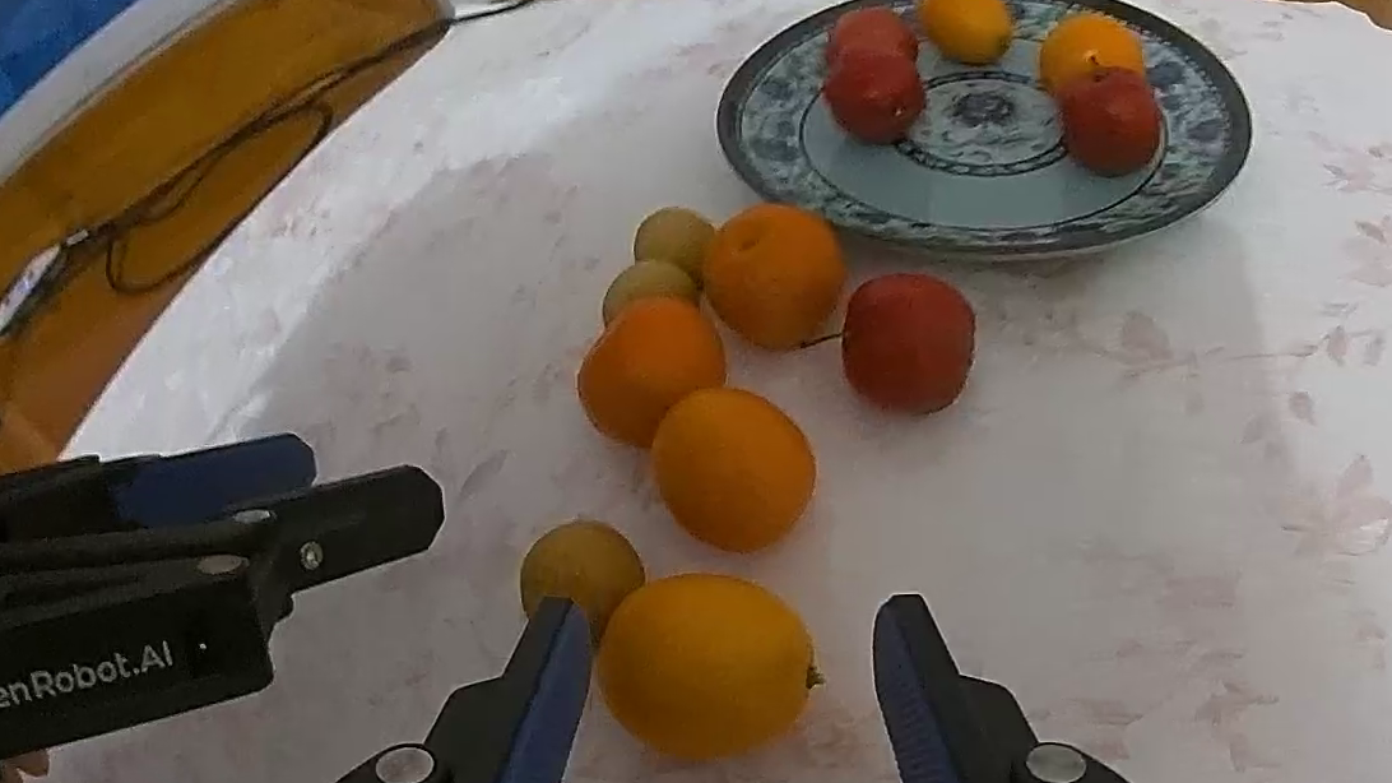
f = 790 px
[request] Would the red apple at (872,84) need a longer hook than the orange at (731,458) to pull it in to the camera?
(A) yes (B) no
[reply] (A) yes
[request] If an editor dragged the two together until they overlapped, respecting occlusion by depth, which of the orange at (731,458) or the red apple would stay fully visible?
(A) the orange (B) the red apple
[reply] (A) the orange
